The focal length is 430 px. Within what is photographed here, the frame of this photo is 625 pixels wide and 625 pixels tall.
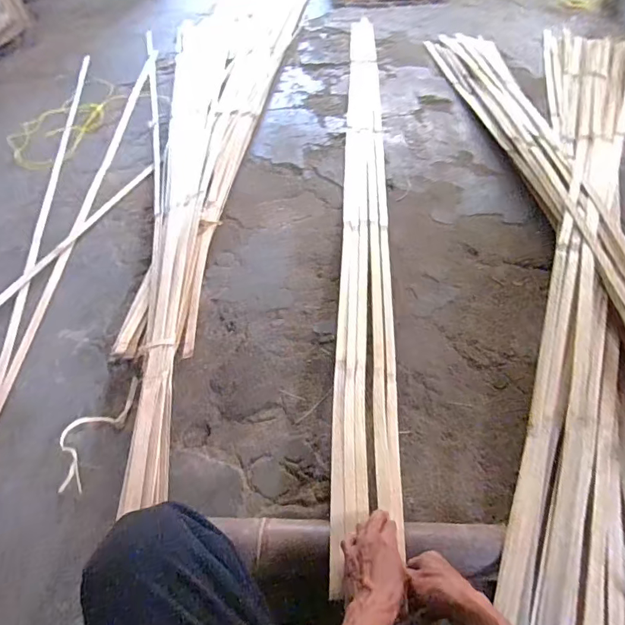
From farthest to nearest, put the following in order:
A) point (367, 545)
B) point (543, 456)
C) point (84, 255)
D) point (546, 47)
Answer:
point (546, 47)
point (84, 255)
point (543, 456)
point (367, 545)

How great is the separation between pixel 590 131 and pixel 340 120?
651 mm

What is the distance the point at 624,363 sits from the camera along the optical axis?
2.399ft

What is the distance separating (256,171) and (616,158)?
0.87 m

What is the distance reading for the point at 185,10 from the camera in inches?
69.61

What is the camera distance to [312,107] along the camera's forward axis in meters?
1.32

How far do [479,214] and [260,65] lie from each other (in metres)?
0.95

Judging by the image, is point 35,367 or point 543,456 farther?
point 35,367

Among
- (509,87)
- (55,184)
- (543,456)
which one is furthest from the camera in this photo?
(509,87)

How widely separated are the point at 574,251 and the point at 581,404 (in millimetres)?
319

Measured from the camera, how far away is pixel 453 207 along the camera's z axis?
1017 millimetres

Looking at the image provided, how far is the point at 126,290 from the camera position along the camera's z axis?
3.062 ft

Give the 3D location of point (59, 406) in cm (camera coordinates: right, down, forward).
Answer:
(-45.0, 16.6, 76.4)

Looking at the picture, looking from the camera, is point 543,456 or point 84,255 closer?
point 543,456

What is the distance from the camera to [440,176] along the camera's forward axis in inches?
43.14

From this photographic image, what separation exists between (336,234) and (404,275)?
19.3 centimetres

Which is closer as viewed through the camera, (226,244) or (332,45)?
(226,244)

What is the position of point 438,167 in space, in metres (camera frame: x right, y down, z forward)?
(0.331, -0.379, 1.127)

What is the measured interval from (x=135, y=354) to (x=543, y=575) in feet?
2.36

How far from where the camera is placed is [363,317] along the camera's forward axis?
82.5 cm

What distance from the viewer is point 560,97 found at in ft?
4.10

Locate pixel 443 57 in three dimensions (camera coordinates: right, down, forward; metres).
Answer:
(0.440, -0.855, 1.446)

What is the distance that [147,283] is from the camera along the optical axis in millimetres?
888
